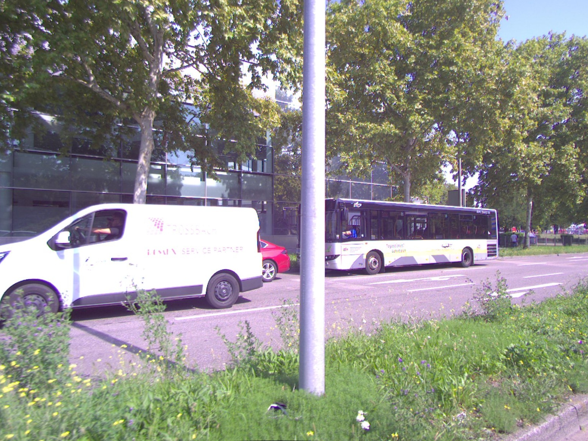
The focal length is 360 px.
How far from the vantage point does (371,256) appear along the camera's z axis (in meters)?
13.5

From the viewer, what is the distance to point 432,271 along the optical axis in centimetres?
1394

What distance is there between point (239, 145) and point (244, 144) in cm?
56

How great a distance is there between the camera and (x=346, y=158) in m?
17.3

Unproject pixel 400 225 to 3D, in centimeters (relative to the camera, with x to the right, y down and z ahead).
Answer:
(520, 25, 1802)

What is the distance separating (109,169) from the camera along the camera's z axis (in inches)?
1074

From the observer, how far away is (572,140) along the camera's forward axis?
89.0ft

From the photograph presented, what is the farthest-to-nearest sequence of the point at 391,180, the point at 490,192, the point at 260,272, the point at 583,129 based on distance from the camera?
the point at 490,192, the point at 583,129, the point at 391,180, the point at 260,272

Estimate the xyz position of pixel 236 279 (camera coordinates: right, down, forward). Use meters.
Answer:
(-1.15, 1.12, 7.09)

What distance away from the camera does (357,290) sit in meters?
8.87

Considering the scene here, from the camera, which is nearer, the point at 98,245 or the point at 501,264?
the point at 98,245

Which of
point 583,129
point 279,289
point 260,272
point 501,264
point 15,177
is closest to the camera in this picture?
point 260,272

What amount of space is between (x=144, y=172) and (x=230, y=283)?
7963mm

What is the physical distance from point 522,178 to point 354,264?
1901 centimetres

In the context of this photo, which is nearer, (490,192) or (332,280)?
(332,280)

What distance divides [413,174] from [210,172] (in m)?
11.6

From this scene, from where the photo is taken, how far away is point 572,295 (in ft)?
22.5

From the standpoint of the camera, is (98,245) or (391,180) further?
(391,180)

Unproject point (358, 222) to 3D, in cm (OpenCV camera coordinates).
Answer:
(239, 8, 1370)

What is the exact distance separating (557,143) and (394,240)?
21.6 m

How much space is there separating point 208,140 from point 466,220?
13.6 metres

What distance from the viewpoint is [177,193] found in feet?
75.3

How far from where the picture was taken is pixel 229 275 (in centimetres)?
704
